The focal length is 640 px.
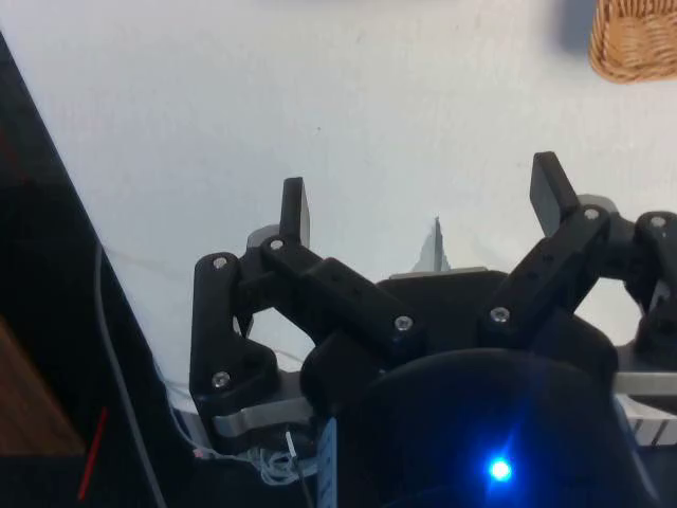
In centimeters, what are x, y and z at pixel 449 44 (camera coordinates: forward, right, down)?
(55.5, 9.3, -18.9)

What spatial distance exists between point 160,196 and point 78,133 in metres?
0.099

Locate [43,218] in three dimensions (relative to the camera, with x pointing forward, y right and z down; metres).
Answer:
(1.611, -0.737, -0.117)

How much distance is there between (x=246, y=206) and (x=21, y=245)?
1096 mm

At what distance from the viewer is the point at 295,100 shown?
0.595m

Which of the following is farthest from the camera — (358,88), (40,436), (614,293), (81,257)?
(81,257)

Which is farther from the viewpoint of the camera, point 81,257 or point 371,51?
point 81,257

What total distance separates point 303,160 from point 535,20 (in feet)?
0.808

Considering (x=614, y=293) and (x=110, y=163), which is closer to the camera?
(x=110, y=163)

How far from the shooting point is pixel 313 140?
62.7 cm

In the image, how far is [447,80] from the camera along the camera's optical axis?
0.580m

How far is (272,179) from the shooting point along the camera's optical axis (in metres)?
0.662

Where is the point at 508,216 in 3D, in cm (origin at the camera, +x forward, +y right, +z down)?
(69.6, 18.1, -5.3)

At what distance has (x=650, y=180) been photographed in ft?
2.152

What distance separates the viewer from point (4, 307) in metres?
1.446

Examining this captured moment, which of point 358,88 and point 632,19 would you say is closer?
point 632,19

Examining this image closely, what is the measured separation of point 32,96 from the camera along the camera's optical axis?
597 millimetres

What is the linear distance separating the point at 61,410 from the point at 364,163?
0.707 meters

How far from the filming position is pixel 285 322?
0.828 m

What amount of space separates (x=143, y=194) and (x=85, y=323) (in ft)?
2.759

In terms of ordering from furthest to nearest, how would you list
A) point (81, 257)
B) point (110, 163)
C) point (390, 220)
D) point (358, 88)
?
point (81, 257), point (390, 220), point (110, 163), point (358, 88)

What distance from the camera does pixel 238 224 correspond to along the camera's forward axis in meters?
0.708

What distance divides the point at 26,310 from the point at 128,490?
0.515 m
